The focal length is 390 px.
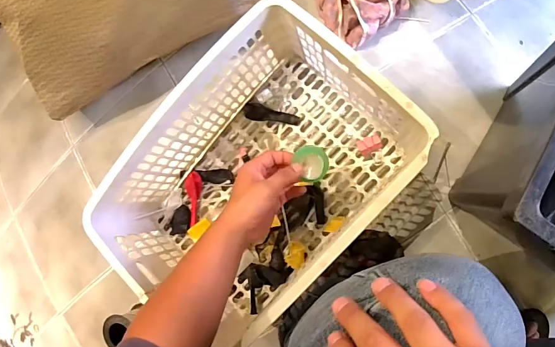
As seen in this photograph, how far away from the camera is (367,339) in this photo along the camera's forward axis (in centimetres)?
22.9

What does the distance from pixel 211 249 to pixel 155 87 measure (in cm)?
50.2

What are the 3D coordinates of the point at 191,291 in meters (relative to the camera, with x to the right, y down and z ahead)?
(-0.098, 0.129, 0.411)

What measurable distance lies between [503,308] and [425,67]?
1.812 feet

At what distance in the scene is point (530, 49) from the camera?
637 millimetres

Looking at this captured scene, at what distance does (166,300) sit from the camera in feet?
1.33

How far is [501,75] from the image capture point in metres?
0.65

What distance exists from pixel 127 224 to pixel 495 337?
0.61 m

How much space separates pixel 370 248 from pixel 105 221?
46.6 centimetres

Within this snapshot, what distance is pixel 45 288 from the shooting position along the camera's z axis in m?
0.87

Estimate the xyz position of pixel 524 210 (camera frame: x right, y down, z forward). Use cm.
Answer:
(17.6, 2.4, 23.6)

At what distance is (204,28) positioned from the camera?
27.08 inches

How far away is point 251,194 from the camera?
50.0 centimetres

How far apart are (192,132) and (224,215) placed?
0.22 meters

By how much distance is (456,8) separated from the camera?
677mm

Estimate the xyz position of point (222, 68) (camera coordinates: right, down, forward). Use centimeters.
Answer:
(-8.7, -16.2, 57.9)

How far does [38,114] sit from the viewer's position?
891 millimetres
